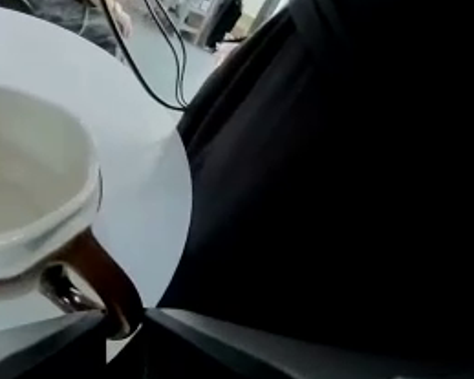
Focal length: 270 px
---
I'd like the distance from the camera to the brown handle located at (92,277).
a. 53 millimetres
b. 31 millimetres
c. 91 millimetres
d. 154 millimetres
c. 91 millimetres
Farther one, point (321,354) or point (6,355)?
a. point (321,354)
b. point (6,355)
a. point (321,354)
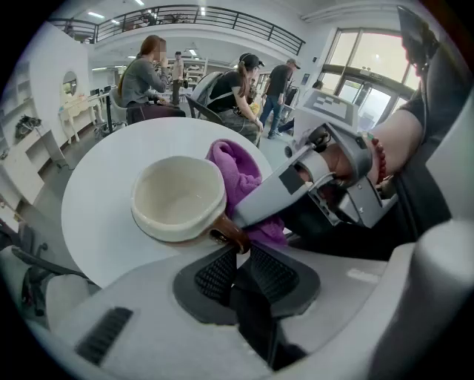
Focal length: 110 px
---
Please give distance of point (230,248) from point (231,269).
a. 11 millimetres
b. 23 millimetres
b. 23 millimetres
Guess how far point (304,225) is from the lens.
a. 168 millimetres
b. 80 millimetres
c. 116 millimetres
c. 116 millimetres
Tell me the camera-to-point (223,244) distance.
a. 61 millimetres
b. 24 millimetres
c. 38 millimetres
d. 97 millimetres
d. 97 millimetres
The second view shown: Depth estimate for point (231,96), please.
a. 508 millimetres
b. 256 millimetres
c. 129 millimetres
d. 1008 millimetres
d. 1008 millimetres
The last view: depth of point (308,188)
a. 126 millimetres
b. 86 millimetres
b. 86 millimetres
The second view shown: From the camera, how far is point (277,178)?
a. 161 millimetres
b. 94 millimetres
b. 94 millimetres
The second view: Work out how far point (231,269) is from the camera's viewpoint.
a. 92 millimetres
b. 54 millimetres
a. 92 millimetres
